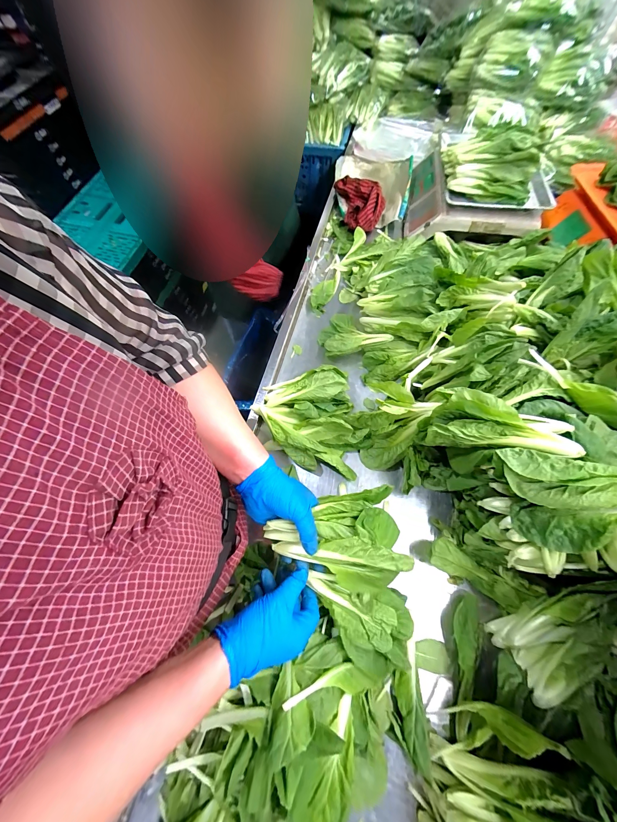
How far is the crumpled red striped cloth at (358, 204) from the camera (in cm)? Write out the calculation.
Edges: (365, 178), (365, 233)
True span ≈ 15.2 cm
Span in the image = 233 − 178 = 55 px
Focal length ≈ 280 px
Depth = focal length × true span ÷ span in the image = 280 × 15.2 ÷ 55 = 77.4 cm
